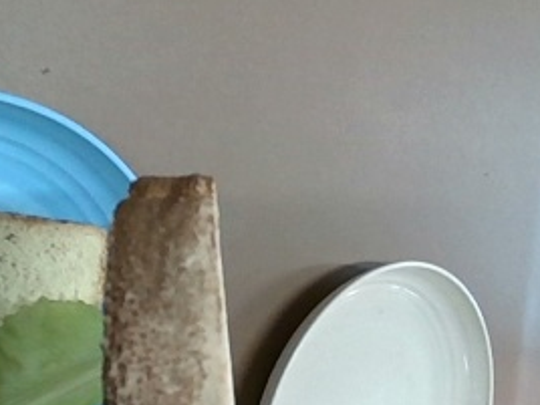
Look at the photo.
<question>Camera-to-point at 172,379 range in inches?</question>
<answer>5.0 inches</answer>
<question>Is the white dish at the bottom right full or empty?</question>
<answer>It looks empty.</answer>
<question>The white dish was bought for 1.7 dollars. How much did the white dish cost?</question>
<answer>1.7 dollars</answer>
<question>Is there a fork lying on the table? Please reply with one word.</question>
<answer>No</answer>
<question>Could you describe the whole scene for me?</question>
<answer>A plain grayish-brown surface holds a round blue dish, partly in view on the left, and a white dish at the lower right. At the lower left are what look like pieces of bread, one with a browned crust, along with a green leafy piece resembling lettuce.</answer>
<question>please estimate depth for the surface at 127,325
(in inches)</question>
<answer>5.2 inches</answer>
